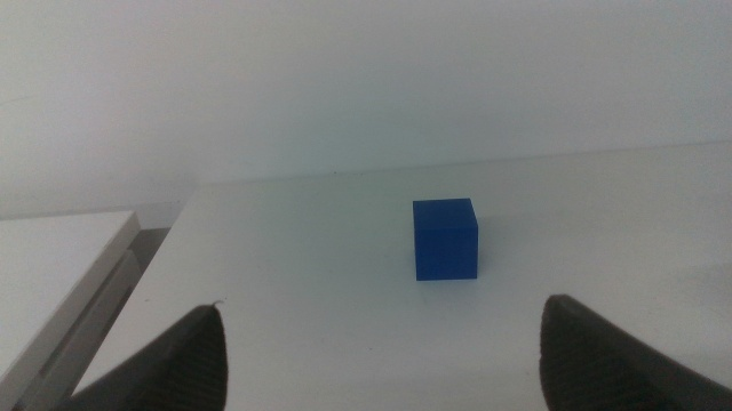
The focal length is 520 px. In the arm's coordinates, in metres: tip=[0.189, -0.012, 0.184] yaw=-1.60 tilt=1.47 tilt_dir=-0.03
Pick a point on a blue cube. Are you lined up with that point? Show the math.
Blue cube: pixel (444, 239)
Going straight down, the gripper lands: below the picture
Gap right in the picture ≈ 0.052 m
Gap up in the picture ≈ 0.253 m
Picture right, in the arm's axes = (cos(yaw), sin(yaw)) = (cos(-1.60), sin(-1.60)) = (-0.029, -1.000)
Picture up, in the arm's axes = (-sin(yaw), cos(yaw)) = (1.000, -0.029)
Move = gap right × picture right + gap up × picture up = 0.052 × (-0.029, -1.000) + 0.253 × (1.000, -0.029) = (0.251, -0.059) m
New position = tip + move = (0.189, -0.012) + (0.251, -0.059) = (0.440, -0.071) m
Distance to move = √(0.251² + (-0.059)²) = 0.258 m
Lined up (within 0.02 m)? 0.258 ≥ 0.02, so no
